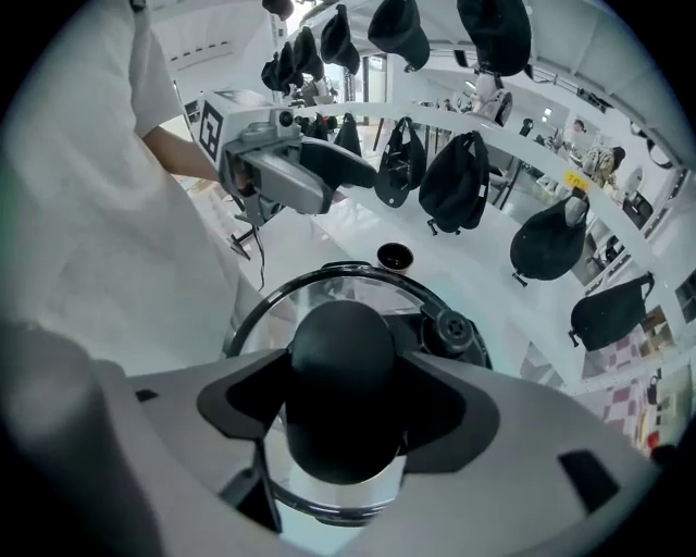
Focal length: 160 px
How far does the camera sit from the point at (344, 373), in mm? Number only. 89
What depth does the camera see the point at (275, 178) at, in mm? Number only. 112
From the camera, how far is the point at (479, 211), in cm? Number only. 33.4
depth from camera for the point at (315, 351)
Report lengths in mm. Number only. 94
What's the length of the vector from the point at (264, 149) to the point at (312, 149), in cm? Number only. 5.9
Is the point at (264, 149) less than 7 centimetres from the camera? No.
